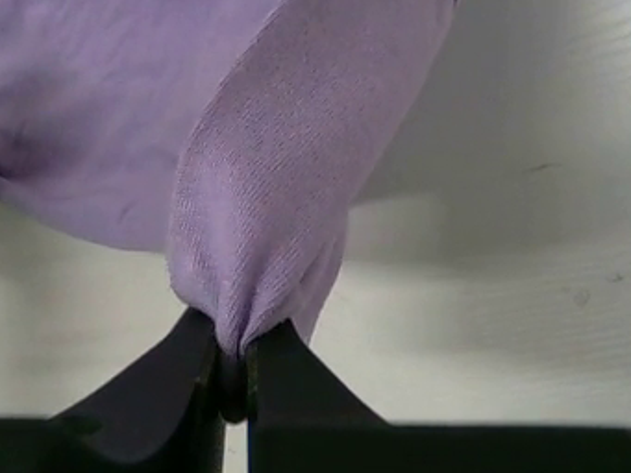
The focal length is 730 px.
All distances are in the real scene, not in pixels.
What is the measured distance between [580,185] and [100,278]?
11.02 inches

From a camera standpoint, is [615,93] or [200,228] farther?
[615,93]

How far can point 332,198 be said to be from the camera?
0.431ft

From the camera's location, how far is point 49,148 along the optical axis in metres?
0.429

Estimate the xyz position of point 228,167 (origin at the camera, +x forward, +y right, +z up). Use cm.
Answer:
(12.4, -1.5, 1.2)

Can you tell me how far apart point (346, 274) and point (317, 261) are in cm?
22.3

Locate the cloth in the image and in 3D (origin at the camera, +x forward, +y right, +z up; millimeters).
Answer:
[293,218], at (125, -4, 3)

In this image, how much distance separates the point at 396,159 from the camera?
0.327 metres

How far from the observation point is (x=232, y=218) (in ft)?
0.401

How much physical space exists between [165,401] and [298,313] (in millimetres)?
44

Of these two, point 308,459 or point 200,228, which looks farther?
point 200,228

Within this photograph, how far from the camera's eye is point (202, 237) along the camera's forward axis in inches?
4.89

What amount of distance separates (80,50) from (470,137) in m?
0.232

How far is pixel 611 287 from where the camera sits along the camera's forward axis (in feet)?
0.967

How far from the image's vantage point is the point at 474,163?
0.311 metres

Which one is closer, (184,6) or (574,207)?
(574,207)

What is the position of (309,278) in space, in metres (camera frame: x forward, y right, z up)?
(0.128, -0.001, -0.007)

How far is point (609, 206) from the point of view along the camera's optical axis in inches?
11.35
